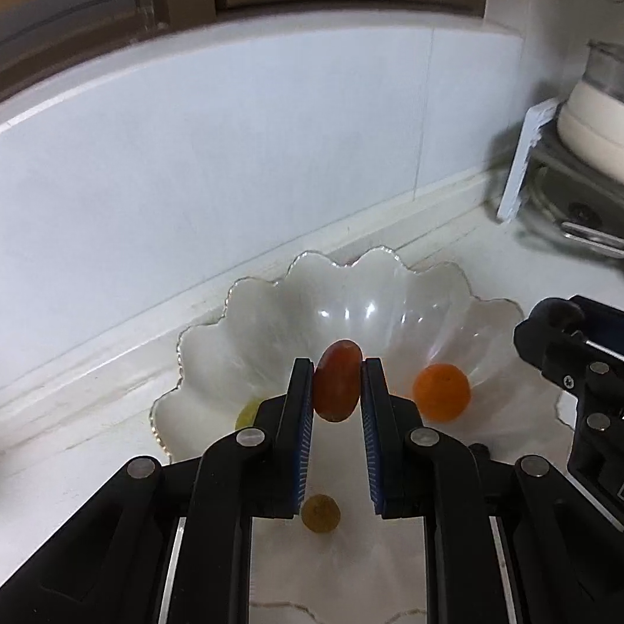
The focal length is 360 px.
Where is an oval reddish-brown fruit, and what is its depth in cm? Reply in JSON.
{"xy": [335, 390], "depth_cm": 11.3}
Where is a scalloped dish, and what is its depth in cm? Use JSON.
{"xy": [358, 576], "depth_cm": 17.3}
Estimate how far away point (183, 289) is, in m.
0.286
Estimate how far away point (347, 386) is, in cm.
11.4
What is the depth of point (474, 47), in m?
0.309
